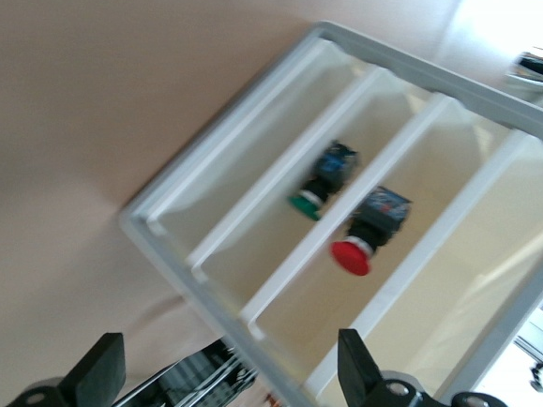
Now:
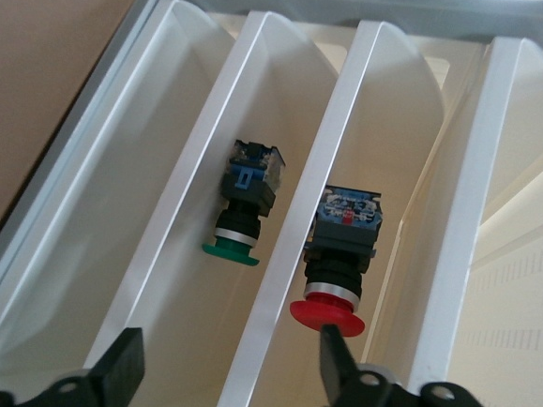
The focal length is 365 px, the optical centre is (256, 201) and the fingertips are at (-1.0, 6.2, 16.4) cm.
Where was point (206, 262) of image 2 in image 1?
[286, 210]
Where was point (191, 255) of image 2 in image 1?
[280, 202]
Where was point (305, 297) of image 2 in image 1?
[341, 242]
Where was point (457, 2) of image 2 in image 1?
[500, 100]
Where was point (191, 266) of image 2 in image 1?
[277, 209]
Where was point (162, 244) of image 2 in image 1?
[266, 190]
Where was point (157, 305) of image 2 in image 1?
[248, 225]
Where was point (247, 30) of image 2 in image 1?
[364, 74]
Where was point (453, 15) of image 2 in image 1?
[495, 107]
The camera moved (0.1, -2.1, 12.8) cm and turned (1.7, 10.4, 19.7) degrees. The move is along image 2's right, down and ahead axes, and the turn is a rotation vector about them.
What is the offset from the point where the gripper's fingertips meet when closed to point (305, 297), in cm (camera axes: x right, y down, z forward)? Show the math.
Same point in image 1: (341, 242)
Lens distortion: small
With the camera's turn undone = (341, 242) rotated by (-1.7, -10.4, -19.7) degrees = (285, 232)
Shift in y = 232 − 297 = -65 px
Pixels from centre = 232 − 201 = 31 px
Depth = (focal length × move down − pixels from centre × move ahead) ÷ shift = (365 × (-2.1) − 31 × 12.8) ÷ (-65) = (-766.5 − 396.8) ÷ (-65) = -1163.3 ÷ (-65) = 17.9 cm
Right of the camera = (x − centre x) × depth ÷ focal length = (305 − 256) × 17.9 ÷ 365 = 2.4 cm
Down from the camera = (y − centre y) × depth ÷ focal length = (297 − 201) × 17.9 ÷ 365 = 4.7 cm
From the fingertips = (right, down, depth) − fingertips = (2.4, 4.7, 17.9) − (-1.0, 6.2, 16.4) = (3.4, -1.5, 1.5) cm
Is that point where the fingertips would close? no
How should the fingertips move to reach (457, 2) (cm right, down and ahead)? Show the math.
Same point in image 1: (500, 100)
Lens distortion: small
With the camera's turn undone = (500, 100) rotated by (-1.7, -10.4, -19.7) degrees = (373, 61)
Shift in x = 373 − 457 = -84 px
Pixels from centre = 373 − 256 = 117 px
Depth = (focal length × move right − pixels from centre × move ahead) ÷ shift = (365 × 0.1 − 117 × 12.8) ÷ (-84) = (36.5 − 1497.6) ÷ (-84) = -1461.1 ÷ (-84) = 17.4 cm
Right of the camera ≈ 9.7 cm
Down from the camera ≈ -9.6 cm
From the fingertips = (right, down, depth) − fingertips = (9.7, -9.6, 17.4) − (-1.0, 6.2, 16.4) = (10.7, -15.8, 1.0) cm
Is that point where the fingertips would close? no
